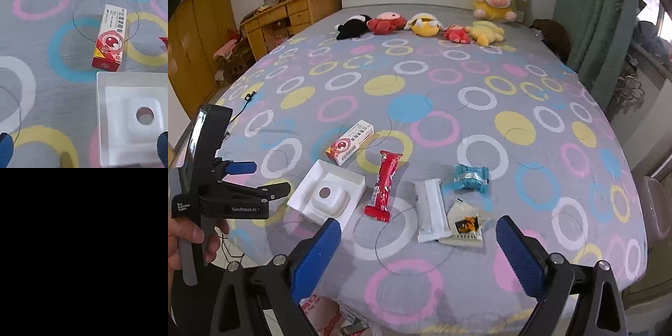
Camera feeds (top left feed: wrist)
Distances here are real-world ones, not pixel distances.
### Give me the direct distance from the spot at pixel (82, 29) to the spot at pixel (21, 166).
19.7 cm

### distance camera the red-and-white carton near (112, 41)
21.7 cm

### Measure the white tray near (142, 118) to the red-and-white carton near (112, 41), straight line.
9.9 cm

